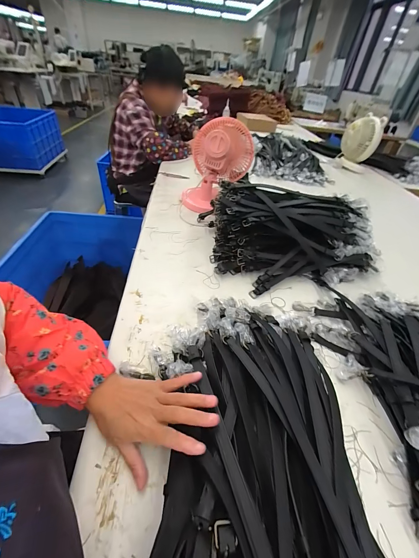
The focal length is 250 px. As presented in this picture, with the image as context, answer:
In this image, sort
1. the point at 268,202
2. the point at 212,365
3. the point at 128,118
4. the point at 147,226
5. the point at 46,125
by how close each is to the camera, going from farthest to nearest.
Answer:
1. the point at 46,125
2. the point at 128,118
3. the point at 147,226
4. the point at 268,202
5. the point at 212,365

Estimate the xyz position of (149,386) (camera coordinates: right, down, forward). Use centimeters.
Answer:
(-8.7, 15.5, 36.1)

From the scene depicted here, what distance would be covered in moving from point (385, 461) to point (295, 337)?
0.653 ft

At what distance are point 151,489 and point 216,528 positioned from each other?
10.3cm

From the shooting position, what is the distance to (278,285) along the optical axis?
61.0 centimetres

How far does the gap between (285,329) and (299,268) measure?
0.755ft

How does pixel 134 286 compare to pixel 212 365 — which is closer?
pixel 212 365

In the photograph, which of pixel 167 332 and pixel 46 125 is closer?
pixel 167 332

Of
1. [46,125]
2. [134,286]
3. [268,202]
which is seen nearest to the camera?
[134,286]

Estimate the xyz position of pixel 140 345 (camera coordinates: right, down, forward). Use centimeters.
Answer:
(-12.4, 11.9, 44.5)

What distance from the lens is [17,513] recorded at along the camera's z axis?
6.88 inches

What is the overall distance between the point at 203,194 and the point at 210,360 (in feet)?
2.146

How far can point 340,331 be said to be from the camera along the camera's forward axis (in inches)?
18.98

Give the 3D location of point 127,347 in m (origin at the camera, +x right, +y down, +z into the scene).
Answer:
(-0.145, 0.121, 0.441)

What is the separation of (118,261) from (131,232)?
9.04 inches

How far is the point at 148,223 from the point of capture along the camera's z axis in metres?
0.750

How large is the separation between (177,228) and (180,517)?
645 millimetres

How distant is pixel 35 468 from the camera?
0.201 m

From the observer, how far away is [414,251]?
938 mm

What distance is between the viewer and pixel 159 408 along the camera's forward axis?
327 mm

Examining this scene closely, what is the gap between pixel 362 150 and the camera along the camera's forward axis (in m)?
1.271

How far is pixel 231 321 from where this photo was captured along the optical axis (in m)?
0.453

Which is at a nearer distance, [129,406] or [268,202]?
[129,406]
